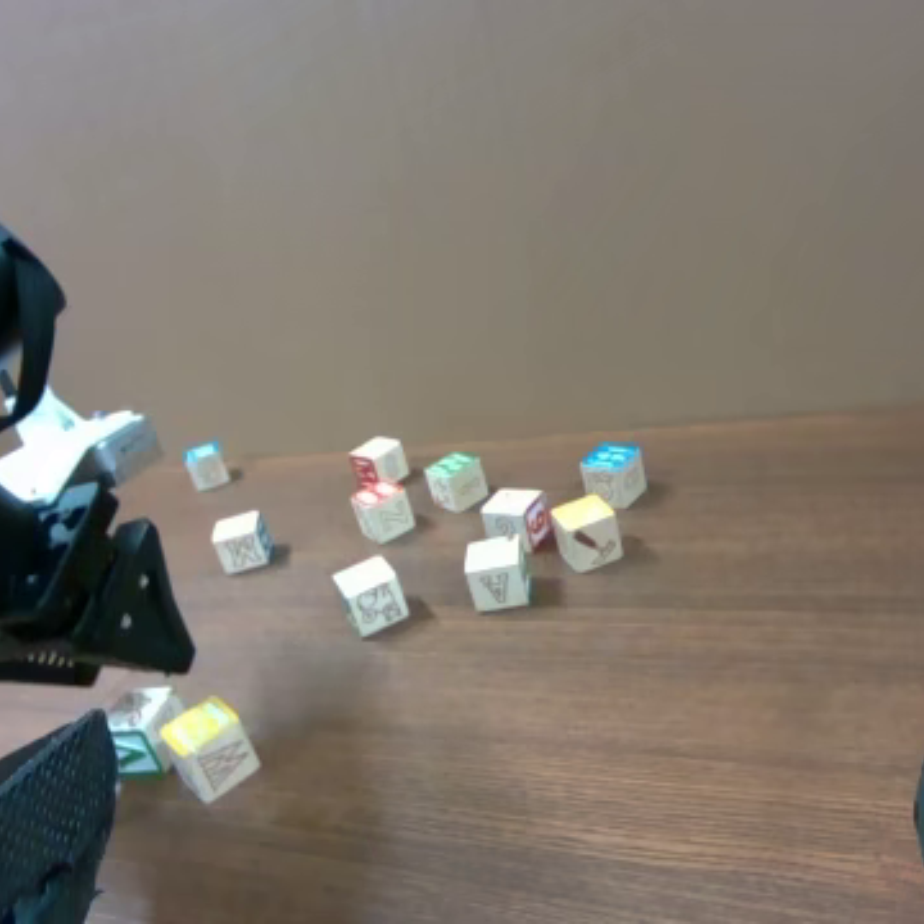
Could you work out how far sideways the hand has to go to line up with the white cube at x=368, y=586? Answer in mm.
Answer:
84 mm to the left.
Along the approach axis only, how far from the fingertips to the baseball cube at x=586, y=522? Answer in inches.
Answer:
13.6 in.
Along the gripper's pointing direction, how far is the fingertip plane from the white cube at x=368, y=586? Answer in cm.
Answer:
31.4 cm.
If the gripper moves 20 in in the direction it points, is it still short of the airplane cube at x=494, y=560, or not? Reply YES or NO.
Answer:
NO.
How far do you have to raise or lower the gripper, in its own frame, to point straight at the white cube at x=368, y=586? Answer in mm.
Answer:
181 mm down.
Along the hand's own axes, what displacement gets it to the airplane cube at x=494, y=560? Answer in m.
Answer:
0.015 m to the left / 0.167 m down / 0.319 m forward.
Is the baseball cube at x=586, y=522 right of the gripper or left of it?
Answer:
Right.
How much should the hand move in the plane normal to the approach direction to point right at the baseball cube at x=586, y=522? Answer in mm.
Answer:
36 mm to the right / 157 mm down.
